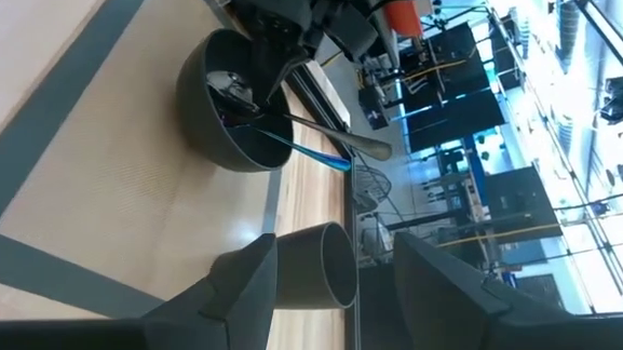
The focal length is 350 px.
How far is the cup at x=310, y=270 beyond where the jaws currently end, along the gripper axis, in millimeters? 144
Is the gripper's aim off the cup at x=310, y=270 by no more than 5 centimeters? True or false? false
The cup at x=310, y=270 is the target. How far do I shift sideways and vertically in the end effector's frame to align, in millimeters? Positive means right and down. (-8, 107)
